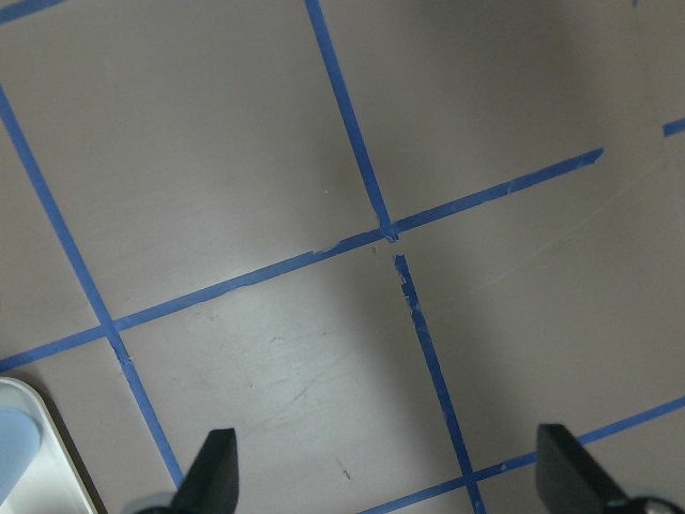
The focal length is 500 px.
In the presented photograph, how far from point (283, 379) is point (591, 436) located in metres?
0.282

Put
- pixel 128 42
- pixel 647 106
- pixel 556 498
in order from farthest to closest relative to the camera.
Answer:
pixel 647 106
pixel 128 42
pixel 556 498

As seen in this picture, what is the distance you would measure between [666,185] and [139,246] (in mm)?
431

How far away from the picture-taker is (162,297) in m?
0.400

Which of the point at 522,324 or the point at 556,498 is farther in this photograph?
the point at 522,324

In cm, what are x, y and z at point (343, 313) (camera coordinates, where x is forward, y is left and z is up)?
(41.1, 0.2, -4.5)

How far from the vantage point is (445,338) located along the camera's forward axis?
1.382 feet

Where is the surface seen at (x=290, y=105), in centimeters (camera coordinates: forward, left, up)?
(37.8, 4.2, 11.7)

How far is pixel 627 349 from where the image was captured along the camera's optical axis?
1.424ft

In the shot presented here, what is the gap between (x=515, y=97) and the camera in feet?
1.273

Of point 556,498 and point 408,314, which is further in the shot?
point 408,314

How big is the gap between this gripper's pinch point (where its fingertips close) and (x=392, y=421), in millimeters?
286

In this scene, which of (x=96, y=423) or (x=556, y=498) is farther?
(x=96, y=423)

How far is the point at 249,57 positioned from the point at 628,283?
0.360 meters

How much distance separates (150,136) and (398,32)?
0.203 metres

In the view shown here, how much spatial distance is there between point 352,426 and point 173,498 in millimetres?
335

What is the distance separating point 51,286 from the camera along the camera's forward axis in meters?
0.392

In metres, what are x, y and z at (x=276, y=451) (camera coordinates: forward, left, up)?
(0.431, 0.060, -0.167)

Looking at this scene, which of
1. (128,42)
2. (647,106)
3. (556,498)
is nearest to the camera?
(556,498)

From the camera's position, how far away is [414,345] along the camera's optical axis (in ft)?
1.380

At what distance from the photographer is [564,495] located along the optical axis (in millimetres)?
126

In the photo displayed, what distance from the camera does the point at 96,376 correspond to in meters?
0.408

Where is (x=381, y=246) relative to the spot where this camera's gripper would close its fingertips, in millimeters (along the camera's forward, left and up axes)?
(243, -17, 67)

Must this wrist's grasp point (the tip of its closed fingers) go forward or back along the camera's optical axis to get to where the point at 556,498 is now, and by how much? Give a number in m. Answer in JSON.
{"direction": "back", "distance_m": 0.029}

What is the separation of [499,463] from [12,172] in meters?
0.469

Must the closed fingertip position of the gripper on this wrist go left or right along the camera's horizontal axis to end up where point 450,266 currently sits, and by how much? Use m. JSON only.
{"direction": "right", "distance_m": 0.074}

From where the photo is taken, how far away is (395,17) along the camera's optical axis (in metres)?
0.371
